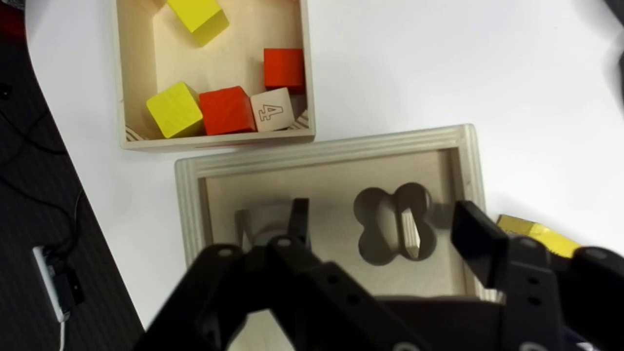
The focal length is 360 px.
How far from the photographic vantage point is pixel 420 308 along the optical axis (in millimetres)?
92

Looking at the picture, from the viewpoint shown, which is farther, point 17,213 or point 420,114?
point 17,213

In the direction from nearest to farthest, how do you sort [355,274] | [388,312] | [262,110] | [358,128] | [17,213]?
[388,312] < [355,274] < [262,110] < [358,128] < [17,213]

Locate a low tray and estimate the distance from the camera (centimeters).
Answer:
(214, 143), 24.7 centimeters

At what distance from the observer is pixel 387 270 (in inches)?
6.77

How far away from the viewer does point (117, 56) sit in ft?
0.782

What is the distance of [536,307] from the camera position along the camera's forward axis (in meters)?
0.084

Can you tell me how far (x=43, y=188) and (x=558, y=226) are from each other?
4.105ft

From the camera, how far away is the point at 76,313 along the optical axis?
3.489ft

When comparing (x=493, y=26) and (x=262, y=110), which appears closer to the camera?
(x=262, y=110)

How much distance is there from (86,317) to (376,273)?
1199mm

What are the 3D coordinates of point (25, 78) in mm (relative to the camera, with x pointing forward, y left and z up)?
(1056, 852, 290)

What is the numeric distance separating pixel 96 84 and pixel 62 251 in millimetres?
989

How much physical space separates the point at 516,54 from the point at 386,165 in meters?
0.218

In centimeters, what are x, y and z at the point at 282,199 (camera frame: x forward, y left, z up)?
(17.0, 1.5, -1.1)

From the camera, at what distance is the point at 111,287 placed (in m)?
1.064

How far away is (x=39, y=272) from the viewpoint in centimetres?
103.0

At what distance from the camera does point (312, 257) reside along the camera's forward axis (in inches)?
4.36
